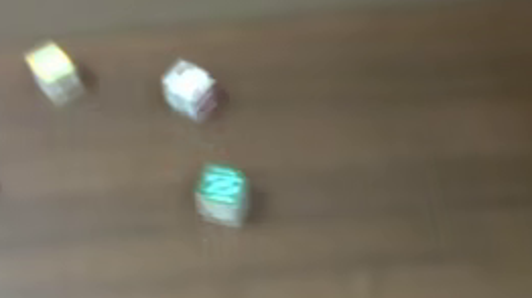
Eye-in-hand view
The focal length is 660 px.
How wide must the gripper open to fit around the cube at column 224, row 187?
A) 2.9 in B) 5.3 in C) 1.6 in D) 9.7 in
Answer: C
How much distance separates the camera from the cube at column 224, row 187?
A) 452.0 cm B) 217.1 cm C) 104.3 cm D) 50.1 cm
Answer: D
